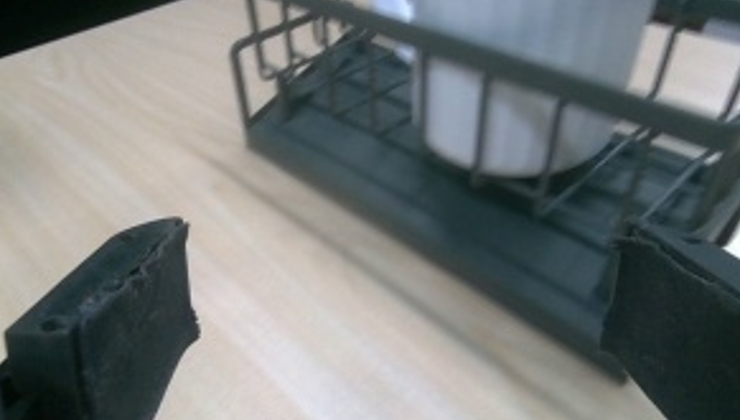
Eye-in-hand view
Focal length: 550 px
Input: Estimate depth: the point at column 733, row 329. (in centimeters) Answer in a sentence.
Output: The point at column 733, row 329 appears at a camera distance of 7.2 cm.
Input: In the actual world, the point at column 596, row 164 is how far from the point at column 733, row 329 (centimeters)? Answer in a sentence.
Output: The distance of the point at column 596, row 164 from the point at column 733, row 329 is about 16.9 cm.
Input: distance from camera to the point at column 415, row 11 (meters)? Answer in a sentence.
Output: The depth of the point at column 415, row 11 is 0.198 m.
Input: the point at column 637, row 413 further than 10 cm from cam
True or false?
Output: True
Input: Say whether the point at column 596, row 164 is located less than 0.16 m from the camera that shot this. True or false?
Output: False
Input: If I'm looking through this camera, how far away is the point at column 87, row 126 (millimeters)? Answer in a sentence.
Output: The depth of the point at column 87, row 126 is 348 mm.
